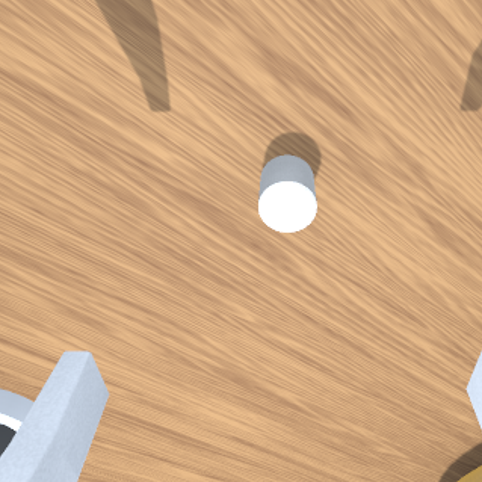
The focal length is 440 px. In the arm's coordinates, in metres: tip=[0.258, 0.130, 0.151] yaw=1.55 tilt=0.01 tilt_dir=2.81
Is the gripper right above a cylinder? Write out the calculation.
Cylinder: pixel (287, 194)
Going straight down, the gripper lands at: (287, 215)
Gap right in the picture: about 0.000 m
Gap up in the picture: about 0.010 m
Picture right, in the arm's axes = (cos(yaw), sin(yaw)) = (cos(1.55), sin(1.55)) = (0.021, 1.000)
Picture up, in the arm's axes = (-sin(yaw), cos(yaw)) = (-1.000, 0.021)
Move = gap right * picture right + gap up * picture up = 0.000 * (0.021, 1.000) + 0.010 * (-1.000, 0.021) = (-0.010, 0.000) m
Target = tip + move = (0.258, 0.130) + (-0.010, 0.000) = (0.248, 0.130) m
Length of the move = sqrt((-0.010)^2 + 0.000^2) = 0.010 m
Lined up (within 0.02 m)? 0.010 < 0.02, so yes
